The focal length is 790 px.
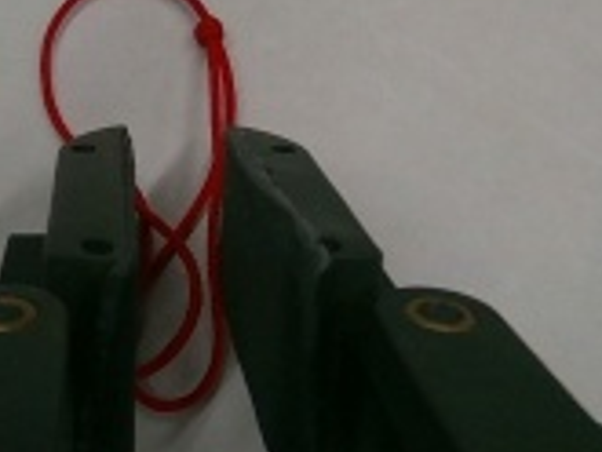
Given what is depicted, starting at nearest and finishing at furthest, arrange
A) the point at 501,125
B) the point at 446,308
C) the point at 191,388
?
the point at 446,308, the point at 191,388, the point at 501,125

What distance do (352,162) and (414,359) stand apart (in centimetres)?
5.9

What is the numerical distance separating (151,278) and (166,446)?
0.023 metres

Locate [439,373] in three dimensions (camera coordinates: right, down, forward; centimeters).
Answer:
(1.0, 1.1, 6.6)

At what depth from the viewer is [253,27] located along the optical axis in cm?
12.5

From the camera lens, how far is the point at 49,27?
0.386 feet

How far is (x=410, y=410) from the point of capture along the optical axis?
0.065 meters

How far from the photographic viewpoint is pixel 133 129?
0.116m

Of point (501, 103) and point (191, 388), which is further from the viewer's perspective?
point (501, 103)

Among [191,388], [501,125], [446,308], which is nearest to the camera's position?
[446,308]

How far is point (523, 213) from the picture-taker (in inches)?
4.95

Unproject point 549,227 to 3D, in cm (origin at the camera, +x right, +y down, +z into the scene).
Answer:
(3.5, 0.0, 12.6)

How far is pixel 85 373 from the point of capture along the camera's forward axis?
7.5cm

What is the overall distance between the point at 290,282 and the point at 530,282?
0.052 m

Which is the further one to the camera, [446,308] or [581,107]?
[581,107]

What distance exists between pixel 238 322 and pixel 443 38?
0.197ft

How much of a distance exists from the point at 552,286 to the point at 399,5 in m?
0.049

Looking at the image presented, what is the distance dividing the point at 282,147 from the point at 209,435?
40mm

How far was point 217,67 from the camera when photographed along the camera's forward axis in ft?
0.398

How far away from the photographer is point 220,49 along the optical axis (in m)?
0.122

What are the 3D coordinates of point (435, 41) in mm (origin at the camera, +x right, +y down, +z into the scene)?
(20, -29, 131)

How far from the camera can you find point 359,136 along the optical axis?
12.4cm
